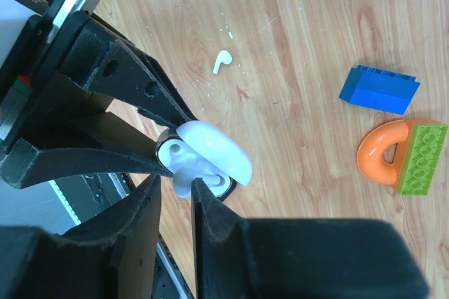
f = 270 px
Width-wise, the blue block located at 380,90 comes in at 0.04 m.
